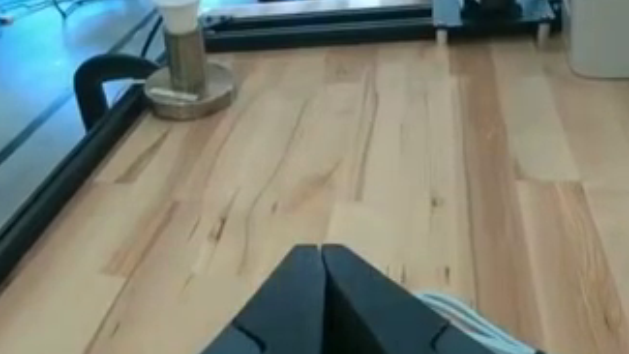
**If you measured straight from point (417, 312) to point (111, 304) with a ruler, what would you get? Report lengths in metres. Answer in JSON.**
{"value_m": 0.363}

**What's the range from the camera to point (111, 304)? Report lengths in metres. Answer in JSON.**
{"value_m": 0.405}

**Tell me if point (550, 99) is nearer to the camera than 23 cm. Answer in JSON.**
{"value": false}

